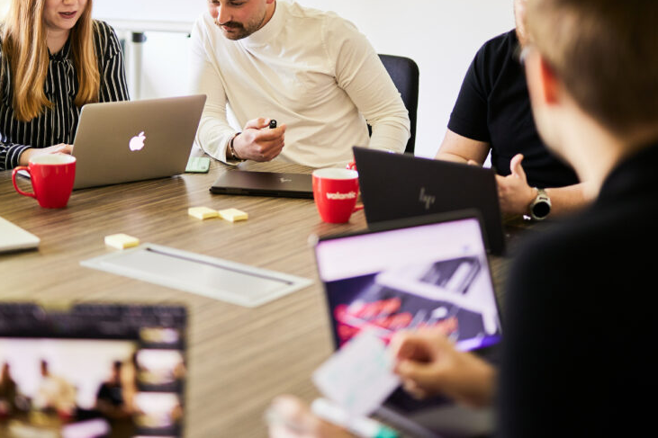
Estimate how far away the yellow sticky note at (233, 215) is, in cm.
165.3
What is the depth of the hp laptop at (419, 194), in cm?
144.8
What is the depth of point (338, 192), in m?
1.625
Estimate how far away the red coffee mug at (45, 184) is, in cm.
169.0
